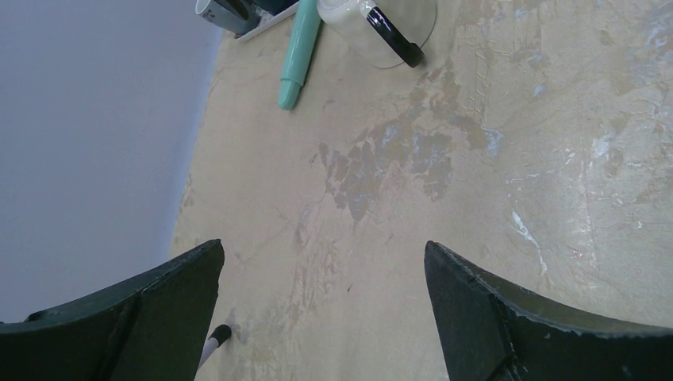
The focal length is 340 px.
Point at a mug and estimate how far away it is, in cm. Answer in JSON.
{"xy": [230, 21], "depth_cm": 56.2}
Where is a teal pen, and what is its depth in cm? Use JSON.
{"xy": [307, 19], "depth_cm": 44.2}
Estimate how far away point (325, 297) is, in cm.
33.5
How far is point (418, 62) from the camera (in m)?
0.31
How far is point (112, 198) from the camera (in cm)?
58.3
